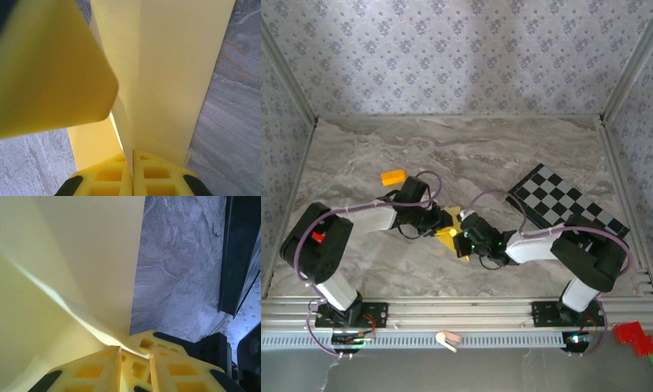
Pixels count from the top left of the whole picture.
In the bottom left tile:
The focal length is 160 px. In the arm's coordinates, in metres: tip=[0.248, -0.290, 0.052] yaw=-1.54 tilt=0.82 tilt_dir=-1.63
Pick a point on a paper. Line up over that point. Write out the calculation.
Paper: at (82, 257)
Spot straight below the gripper: (97, 325)
Gap right in the image ≈ -0.002 m
Gap up in the image ≈ 0.050 m
Image right, in the arm's axes = (cos(yaw), sin(yaw)) = (cos(-1.54), sin(-1.54)) = (0.031, -1.000)
Image up, in the arm's axes = (-sin(yaw), cos(yaw)) = (1.000, 0.031)
Move = gap right × image right + gap up × image up = -0.002 × (0.031, -1.000) + 0.050 × (1.000, 0.031) = (0.050, 0.004) m
Target = tip + move = (0.248, -0.290) + (0.050, 0.004) = (0.298, -0.286) m
Length of the move = √(0.050² + 0.004²) = 0.050 m
Lined up already (within 0.02 m)? 0.050 ≥ 0.02, so no
